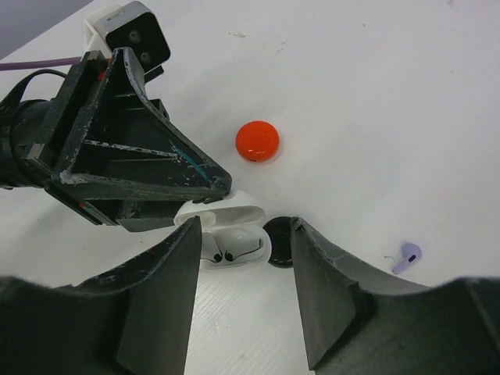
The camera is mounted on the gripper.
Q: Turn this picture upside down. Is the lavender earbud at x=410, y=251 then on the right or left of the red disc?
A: left
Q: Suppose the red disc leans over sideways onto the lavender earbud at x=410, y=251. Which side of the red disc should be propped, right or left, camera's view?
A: right
